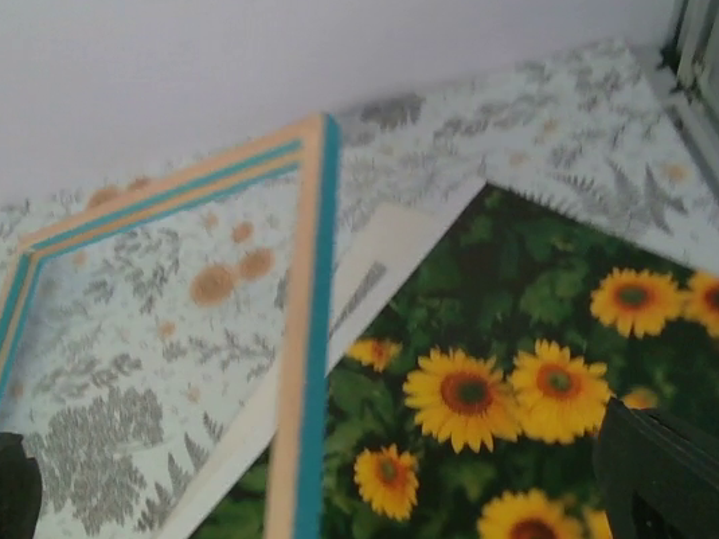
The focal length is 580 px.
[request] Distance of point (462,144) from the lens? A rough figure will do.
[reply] 49 cm
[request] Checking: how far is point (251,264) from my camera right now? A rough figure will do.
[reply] 48 cm
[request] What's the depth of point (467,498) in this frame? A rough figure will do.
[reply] 35 cm
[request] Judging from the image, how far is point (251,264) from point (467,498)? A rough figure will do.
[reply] 24 cm
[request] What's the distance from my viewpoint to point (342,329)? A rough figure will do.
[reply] 43 cm
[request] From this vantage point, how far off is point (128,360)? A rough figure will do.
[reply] 46 cm
